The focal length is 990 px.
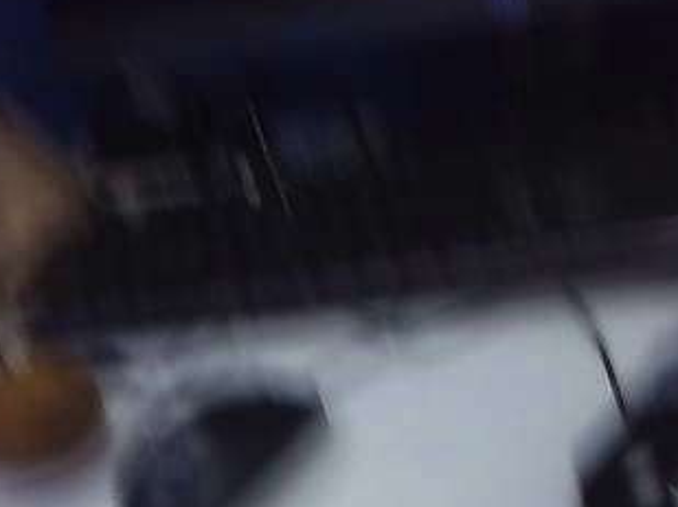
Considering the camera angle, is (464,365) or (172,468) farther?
(464,365)

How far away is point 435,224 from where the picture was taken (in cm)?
56.2

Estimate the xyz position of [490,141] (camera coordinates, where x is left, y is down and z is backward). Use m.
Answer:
(-0.097, -0.071, -0.631)

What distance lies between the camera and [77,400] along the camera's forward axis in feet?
1.622

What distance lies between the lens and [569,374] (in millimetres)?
476

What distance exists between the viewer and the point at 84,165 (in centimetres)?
74.2

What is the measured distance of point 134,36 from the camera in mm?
640

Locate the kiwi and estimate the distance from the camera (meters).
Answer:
(27, 404), 0.485 meters

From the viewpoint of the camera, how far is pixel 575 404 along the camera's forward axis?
455 millimetres

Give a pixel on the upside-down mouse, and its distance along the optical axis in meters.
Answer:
(670, 466), 0.348 meters

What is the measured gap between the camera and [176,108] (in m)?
0.716

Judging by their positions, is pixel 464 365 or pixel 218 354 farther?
pixel 218 354

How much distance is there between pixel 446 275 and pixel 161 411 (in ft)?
0.545

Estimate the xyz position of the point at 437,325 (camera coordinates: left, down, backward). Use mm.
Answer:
(-53, 39, -540)

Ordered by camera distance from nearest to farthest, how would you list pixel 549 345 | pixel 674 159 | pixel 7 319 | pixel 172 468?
pixel 172 468 < pixel 549 345 < pixel 674 159 < pixel 7 319

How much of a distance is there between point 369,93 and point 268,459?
37.3 centimetres

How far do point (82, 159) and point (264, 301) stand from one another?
0.833 ft

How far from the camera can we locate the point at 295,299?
55.7cm

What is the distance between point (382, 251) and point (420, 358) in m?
0.069
